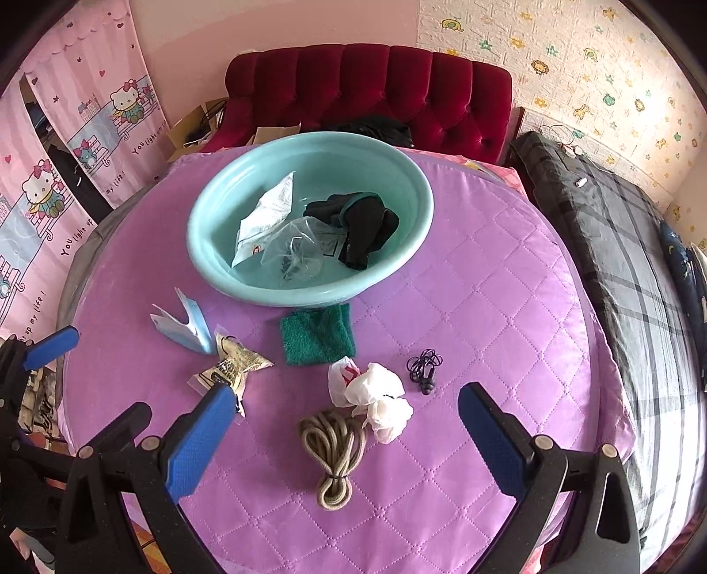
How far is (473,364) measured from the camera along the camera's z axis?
0.265 metres

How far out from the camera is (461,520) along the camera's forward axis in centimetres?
19.1

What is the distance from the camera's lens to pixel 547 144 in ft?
2.741

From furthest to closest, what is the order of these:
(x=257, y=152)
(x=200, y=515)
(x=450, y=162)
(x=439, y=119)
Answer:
(x=439, y=119), (x=450, y=162), (x=257, y=152), (x=200, y=515)

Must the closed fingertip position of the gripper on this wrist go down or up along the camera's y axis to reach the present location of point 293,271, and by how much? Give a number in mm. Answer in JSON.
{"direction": "up", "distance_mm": 76}

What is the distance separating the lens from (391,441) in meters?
0.238

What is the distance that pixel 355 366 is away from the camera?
276mm

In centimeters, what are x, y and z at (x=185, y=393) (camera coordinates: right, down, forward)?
(-19.3, 10.2, 26.8)

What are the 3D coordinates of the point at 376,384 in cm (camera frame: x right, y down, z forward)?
(2.3, 6.5, 22.1)

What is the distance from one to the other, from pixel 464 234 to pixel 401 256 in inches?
7.17

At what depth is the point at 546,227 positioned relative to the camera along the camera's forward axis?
1.136 ft

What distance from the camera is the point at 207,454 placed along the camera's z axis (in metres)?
0.080

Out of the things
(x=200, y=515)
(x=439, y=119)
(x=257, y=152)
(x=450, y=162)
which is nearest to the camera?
(x=200, y=515)

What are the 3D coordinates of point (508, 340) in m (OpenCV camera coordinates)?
(0.184, 0.039, 0.272)

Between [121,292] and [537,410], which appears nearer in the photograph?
[537,410]

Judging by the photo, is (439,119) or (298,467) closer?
(298,467)

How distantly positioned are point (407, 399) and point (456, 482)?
0.104 m

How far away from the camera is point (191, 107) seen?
3.399ft

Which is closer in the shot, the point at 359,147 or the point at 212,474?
the point at 212,474

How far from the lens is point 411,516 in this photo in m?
0.200

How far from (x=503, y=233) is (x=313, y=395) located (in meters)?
0.338

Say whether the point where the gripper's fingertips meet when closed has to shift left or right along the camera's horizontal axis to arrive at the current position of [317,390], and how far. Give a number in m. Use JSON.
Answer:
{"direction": "left", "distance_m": 0.033}

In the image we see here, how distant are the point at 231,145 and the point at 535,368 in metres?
1.171

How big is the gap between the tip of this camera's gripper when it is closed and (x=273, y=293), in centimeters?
11.1

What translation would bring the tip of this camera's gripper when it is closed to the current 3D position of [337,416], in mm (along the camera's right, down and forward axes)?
(-12, 66, 110)

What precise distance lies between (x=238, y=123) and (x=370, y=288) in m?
1.105

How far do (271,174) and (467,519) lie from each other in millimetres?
487
